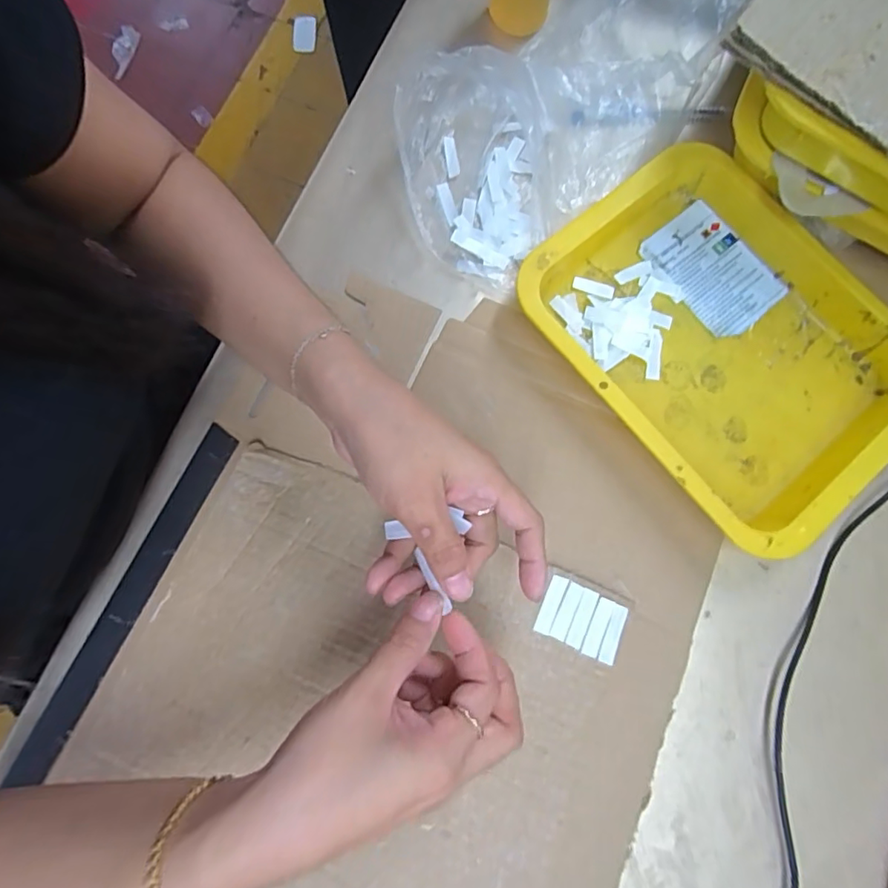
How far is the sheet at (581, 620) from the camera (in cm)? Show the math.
Edge pixels: (542, 602), (621, 638)
True size ≈ 5.6 cm
Size in the image = √((621 − 542)² + (638 − 602)²) = 87 px
Focal length ≈ 550 px
Distance = focal length × true size ÷ size in the image = 550 × 5.6 ÷ 87 = 35.4 cm
